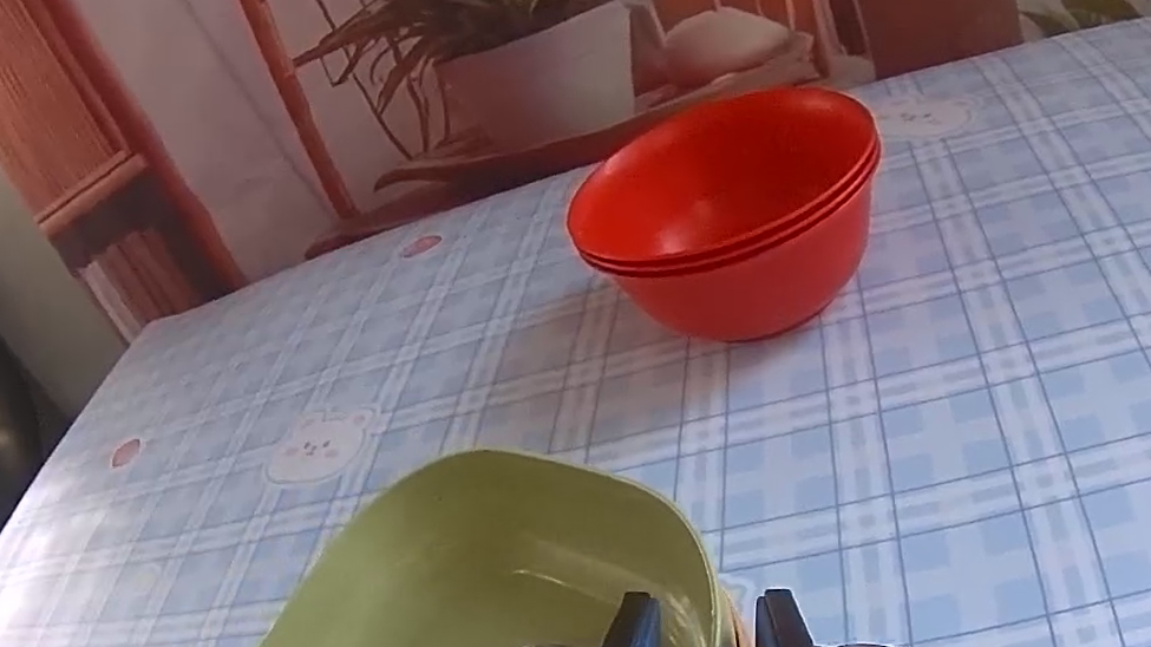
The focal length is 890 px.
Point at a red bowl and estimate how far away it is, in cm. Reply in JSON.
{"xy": [759, 295], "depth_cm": 29.5}
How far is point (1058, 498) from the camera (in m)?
0.232
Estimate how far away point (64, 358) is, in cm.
123.8
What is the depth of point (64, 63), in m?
0.549
